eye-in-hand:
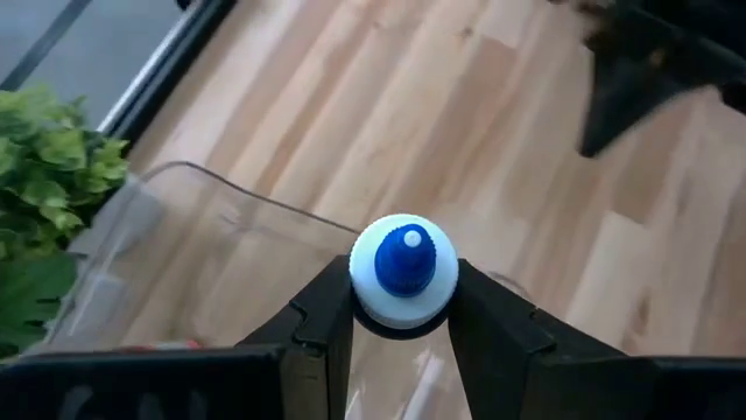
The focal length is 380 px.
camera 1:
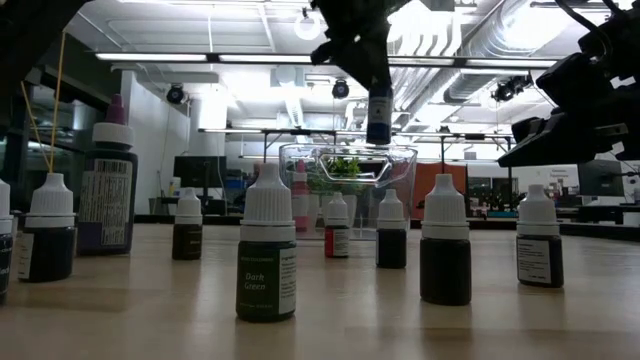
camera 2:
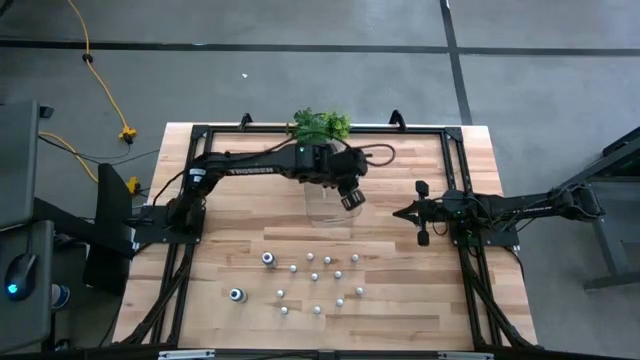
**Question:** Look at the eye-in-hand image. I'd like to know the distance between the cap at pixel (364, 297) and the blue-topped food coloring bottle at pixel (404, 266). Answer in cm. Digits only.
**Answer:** 1.5

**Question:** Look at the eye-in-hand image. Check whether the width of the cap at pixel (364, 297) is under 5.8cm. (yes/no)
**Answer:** yes

